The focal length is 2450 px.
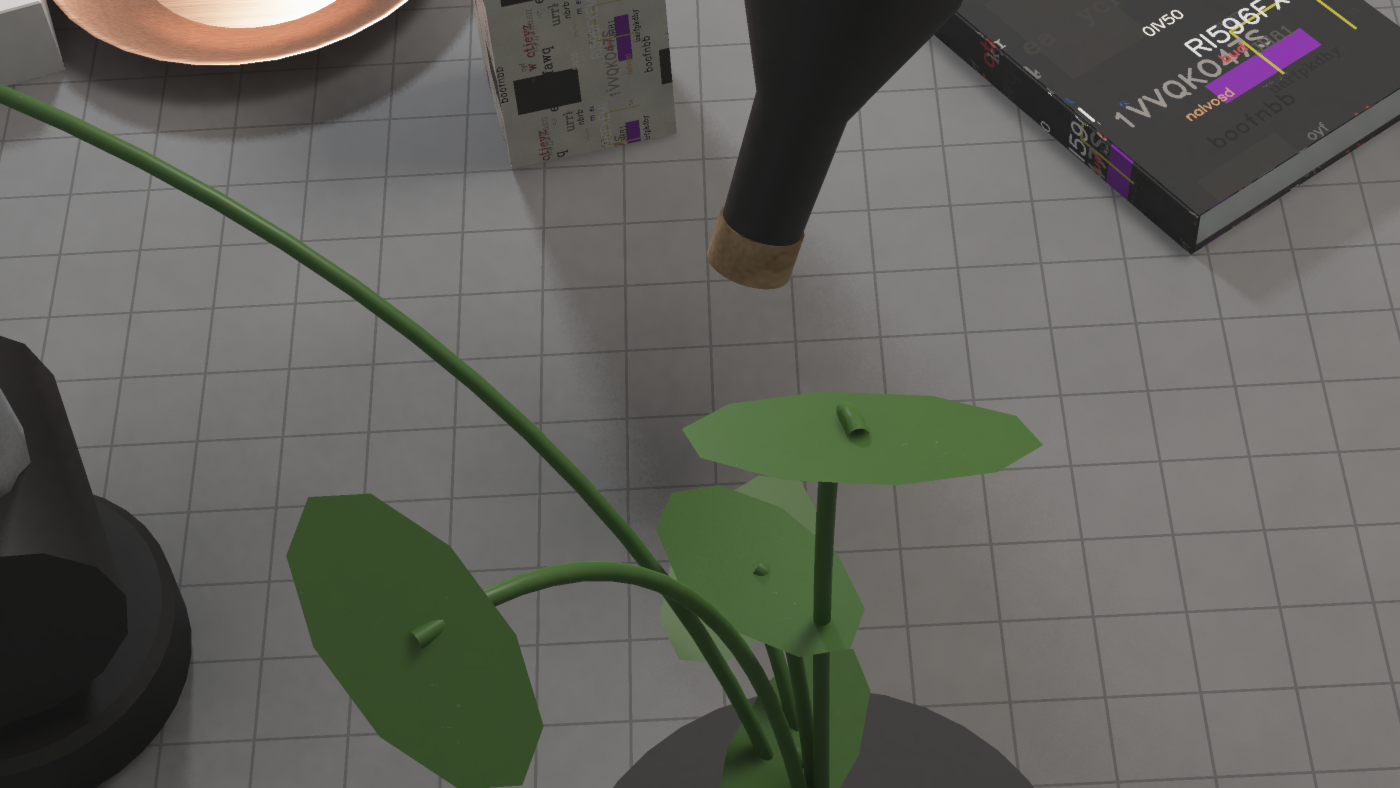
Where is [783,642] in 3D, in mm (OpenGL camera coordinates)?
(19, -55, -546)

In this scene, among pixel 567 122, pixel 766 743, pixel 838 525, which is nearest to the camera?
pixel 766 743

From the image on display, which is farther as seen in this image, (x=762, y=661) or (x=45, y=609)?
(x=762, y=661)

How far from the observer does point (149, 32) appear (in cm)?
108.2

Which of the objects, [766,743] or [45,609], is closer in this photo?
[766,743]

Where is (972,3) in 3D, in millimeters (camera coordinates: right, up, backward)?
(117, 168, -1053)

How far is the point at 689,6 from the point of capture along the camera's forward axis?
3.590 feet

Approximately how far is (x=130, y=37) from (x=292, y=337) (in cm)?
17.8

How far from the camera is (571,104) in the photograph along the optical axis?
40.07 inches

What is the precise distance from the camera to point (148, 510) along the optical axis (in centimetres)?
94.1

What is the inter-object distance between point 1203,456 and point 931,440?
1.704ft

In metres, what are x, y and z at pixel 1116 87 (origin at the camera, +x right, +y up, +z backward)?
(0.173, 0.127, -1.019)

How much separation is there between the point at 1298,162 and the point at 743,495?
49.8cm

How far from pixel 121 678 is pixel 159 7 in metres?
0.372

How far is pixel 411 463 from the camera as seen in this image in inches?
37.34

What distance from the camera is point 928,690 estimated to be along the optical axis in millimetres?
876

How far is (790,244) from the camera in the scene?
2.724 ft

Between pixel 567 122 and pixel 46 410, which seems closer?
pixel 46 410

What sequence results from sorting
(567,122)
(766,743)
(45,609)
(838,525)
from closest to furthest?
(766,743)
(45,609)
(838,525)
(567,122)

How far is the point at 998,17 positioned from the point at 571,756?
0.382m

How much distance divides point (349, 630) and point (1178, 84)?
647mm

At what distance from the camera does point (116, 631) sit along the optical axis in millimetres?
819

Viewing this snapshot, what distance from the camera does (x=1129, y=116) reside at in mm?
1008
